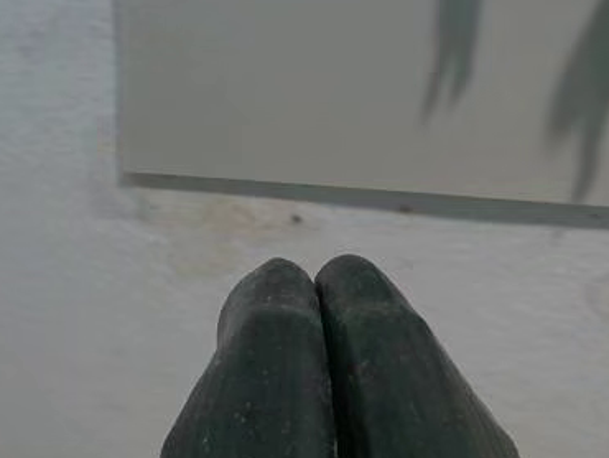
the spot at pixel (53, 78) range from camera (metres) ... 0.344
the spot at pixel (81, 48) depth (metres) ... 0.336
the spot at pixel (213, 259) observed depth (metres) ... 0.360
